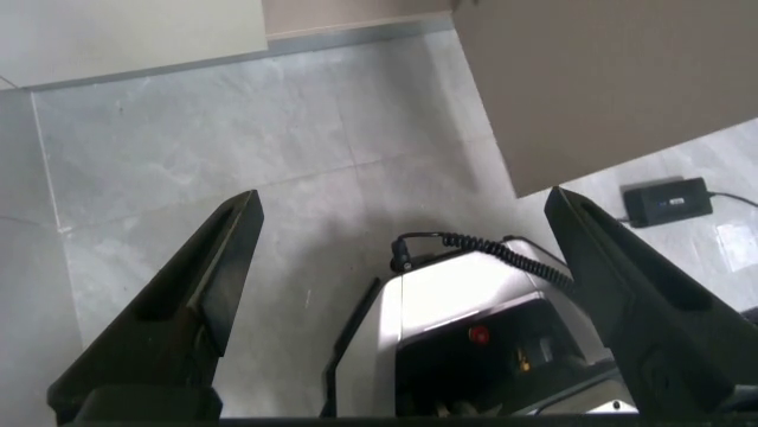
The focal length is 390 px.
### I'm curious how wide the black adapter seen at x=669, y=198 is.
84 millimetres, roughly.

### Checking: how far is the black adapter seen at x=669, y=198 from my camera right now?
Looks like 875 millimetres.

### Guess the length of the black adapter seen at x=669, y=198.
203 millimetres or so.

